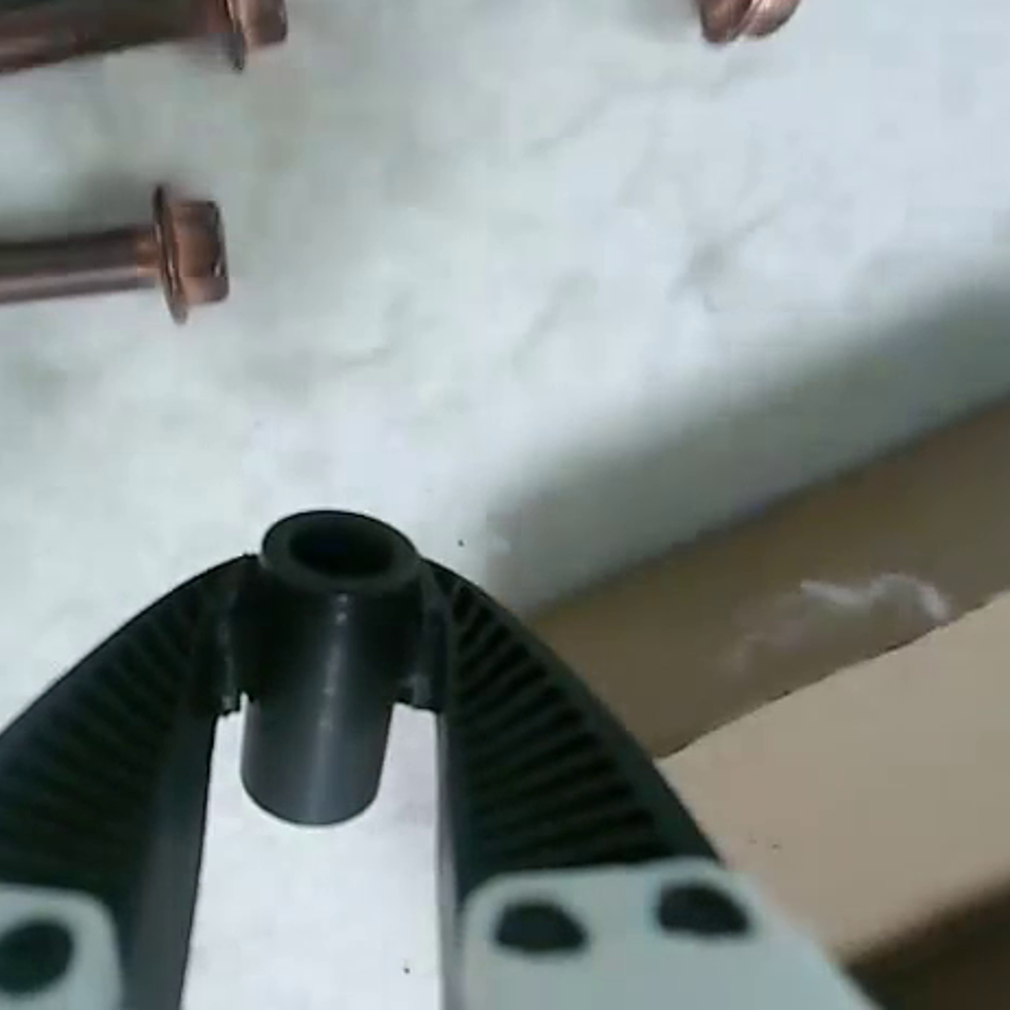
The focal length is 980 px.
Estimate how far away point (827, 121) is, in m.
0.171
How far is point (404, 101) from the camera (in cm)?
15.7
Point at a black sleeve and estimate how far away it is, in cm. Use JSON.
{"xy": [328, 707], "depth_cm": 12.1}
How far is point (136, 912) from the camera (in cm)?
7.9
